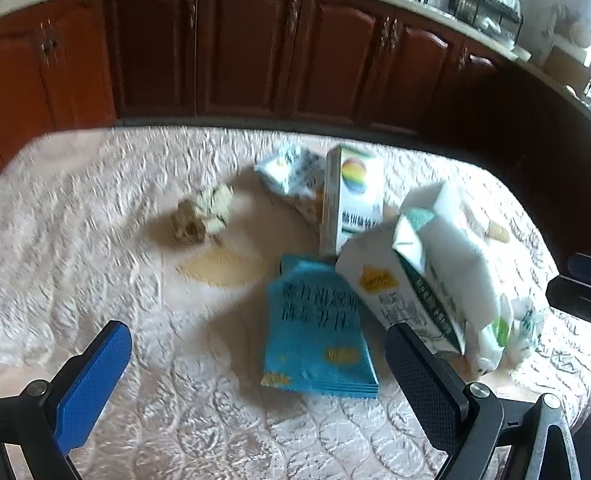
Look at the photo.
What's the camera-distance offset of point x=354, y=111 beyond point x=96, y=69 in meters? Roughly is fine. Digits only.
0.51
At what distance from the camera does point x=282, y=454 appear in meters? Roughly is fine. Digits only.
0.16
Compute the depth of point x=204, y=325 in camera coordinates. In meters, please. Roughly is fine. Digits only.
0.21
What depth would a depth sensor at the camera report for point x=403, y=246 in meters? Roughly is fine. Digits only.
0.17
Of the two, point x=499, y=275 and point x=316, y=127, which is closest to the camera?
point x=499, y=275
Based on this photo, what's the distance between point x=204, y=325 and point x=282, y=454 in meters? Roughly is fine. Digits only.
0.11
